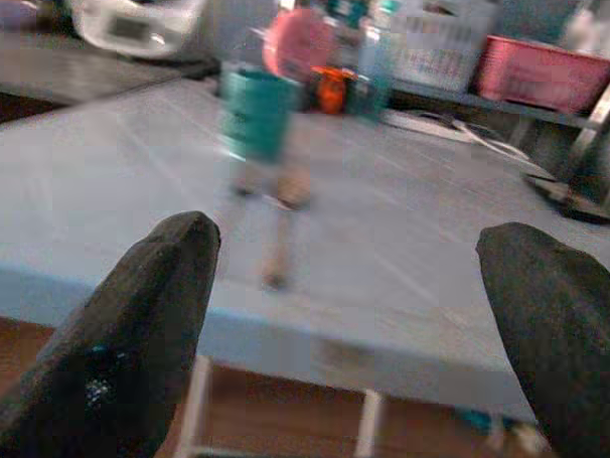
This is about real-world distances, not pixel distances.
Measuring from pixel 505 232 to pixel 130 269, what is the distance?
8.0cm

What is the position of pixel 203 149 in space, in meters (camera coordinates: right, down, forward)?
(-0.114, -0.089, 0.455)

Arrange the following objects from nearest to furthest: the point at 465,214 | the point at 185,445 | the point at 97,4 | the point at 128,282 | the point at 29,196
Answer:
the point at 128,282 → the point at 29,196 → the point at 465,214 → the point at 185,445 → the point at 97,4

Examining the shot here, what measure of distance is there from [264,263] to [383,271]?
89 mm

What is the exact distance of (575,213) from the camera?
0.508 meters

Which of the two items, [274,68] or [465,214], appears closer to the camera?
[465,214]

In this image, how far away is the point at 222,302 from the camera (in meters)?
0.234

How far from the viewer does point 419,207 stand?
16.88 inches

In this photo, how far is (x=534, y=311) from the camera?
0.078 metres

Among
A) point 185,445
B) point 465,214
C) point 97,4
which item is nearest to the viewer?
point 465,214

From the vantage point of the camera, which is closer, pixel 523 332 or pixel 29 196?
pixel 523 332

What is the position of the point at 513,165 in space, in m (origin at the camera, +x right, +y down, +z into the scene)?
(0.370, -0.113, 0.714)

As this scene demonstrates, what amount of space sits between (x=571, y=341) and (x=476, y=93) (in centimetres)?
91.9

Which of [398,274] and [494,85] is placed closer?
[398,274]

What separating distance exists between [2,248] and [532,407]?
0.275m

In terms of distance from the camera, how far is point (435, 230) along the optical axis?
1.270ft

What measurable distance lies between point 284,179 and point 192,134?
0.156 meters

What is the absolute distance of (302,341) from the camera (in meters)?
0.229

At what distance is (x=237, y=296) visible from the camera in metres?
0.241

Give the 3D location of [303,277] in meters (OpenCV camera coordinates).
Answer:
(-0.001, 0.032, 0.272)

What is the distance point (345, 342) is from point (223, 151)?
30.0cm

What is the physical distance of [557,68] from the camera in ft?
2.668

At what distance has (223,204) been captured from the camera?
1.119ft
